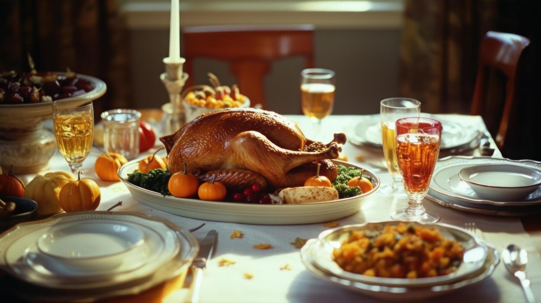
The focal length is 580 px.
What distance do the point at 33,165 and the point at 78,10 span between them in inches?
76.9

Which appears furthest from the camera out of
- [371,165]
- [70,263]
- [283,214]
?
[371,165]

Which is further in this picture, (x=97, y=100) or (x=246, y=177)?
(x=97, y=100)

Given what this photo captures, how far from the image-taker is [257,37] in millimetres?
2744

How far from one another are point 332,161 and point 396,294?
682mm

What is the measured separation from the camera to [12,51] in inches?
128

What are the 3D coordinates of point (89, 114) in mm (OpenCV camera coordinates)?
(-473, -97, 1507)

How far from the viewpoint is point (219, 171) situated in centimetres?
134

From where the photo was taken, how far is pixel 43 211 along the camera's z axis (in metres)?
1.33

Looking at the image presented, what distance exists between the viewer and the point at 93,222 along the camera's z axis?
1.13 metres

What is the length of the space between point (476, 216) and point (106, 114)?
111 centimetres

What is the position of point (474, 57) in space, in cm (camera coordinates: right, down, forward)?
(123, -57, 347)

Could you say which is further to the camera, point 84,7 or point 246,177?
point 84,7

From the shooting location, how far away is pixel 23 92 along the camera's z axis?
159cm

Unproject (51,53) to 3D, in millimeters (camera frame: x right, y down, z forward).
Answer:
(-1294, -578, 3402)

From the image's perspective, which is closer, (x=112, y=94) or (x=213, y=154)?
(x=213, y=154)

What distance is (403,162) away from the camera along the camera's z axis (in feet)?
4.17

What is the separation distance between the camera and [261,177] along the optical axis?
4.33 ft

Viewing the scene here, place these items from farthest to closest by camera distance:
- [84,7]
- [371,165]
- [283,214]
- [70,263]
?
1. [84,7]
2. [371,165]
3. [283,214]
4. [70,263]

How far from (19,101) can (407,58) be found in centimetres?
249

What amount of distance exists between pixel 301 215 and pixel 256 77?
1609 mm

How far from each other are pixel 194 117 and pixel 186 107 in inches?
1.7

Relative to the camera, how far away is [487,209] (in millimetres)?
1290
